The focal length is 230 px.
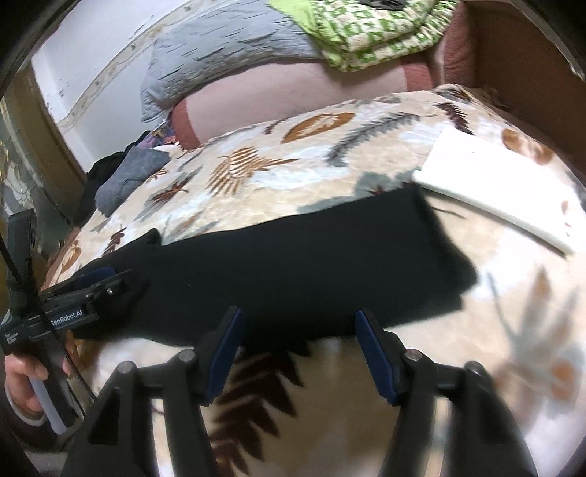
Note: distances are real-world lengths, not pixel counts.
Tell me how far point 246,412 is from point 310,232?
141 mm

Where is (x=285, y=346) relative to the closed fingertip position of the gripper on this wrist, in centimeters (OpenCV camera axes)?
(-1.0, 2.7, 1.3)

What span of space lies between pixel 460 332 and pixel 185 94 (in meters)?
0.807

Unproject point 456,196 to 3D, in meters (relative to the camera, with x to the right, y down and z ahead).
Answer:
(0.147, -0.052, 0.168)

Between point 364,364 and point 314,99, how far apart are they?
23.43 inches

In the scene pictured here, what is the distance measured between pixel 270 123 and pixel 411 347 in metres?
0.527

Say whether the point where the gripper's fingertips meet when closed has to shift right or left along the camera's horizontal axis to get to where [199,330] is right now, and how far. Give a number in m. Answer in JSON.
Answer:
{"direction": "left", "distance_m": 0.079}

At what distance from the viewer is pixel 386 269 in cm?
14.1

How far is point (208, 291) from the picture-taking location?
0.581 ft

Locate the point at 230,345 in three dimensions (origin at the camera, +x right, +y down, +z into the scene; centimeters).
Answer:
(-3.0, 4.1, 9.1)

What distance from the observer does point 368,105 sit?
39.5 cm

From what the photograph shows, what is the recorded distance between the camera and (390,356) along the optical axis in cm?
7.6

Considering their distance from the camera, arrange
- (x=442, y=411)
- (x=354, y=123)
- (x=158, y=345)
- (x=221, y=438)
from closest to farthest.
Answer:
1. (x=442, y=411)
2. (x=221, y=438)
3. (x=158, y=345)
4. (x=354, y=123)

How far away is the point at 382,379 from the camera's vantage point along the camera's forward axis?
72mm

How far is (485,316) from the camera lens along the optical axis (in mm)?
110

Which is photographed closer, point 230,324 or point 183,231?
point 230,324

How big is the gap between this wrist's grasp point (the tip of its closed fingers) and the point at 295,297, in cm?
2.2

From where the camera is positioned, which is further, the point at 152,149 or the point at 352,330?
the point at 152,149

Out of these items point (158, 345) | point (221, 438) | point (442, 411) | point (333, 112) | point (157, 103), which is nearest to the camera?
point (442, 411)

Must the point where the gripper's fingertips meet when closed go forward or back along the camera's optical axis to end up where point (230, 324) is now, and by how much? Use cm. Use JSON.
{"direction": "back", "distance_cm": 3.2}

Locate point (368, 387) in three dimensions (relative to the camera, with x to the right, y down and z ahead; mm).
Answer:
(41, 79, 111)

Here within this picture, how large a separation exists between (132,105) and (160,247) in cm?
102.3

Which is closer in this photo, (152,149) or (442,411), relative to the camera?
(442,411)

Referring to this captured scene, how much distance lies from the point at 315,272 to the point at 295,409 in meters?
0.093

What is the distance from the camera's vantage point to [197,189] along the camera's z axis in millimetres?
341

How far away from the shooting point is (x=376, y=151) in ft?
0.871

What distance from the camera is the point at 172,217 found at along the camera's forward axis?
0.306 metres
